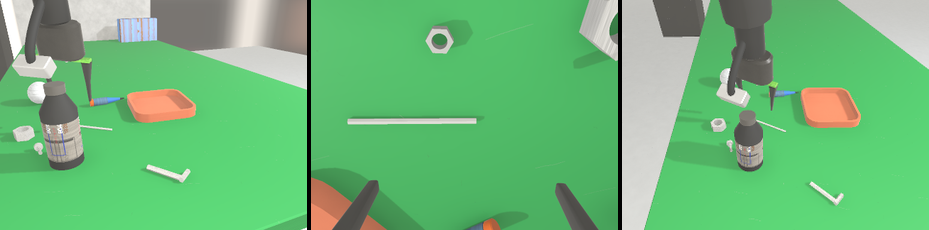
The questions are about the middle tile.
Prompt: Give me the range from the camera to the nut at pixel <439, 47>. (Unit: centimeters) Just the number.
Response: 13.8

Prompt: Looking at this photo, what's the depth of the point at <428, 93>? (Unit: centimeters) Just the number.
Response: 15.7

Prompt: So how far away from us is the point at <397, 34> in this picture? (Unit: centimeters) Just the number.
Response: 13.7

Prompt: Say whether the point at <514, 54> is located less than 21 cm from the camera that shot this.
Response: Yes

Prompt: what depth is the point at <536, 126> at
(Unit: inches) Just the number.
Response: 6.9

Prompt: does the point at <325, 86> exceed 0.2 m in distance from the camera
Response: No

